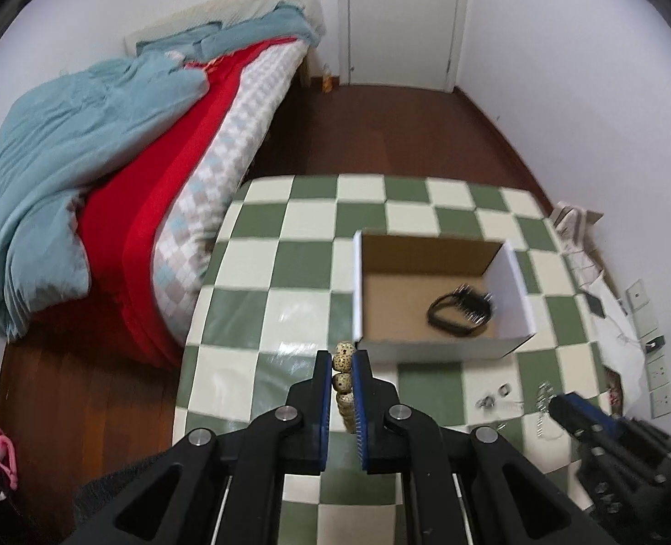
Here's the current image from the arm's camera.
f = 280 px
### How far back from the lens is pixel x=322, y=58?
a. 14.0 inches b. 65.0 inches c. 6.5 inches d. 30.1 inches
b.

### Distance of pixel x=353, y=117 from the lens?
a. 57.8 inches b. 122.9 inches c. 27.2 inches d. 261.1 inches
a.

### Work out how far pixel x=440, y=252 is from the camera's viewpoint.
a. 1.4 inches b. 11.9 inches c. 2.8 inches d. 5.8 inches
b.

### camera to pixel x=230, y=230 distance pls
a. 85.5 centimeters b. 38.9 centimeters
b.

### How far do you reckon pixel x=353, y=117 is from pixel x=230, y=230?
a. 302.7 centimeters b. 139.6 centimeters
b.

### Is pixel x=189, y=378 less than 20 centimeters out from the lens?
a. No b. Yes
a.

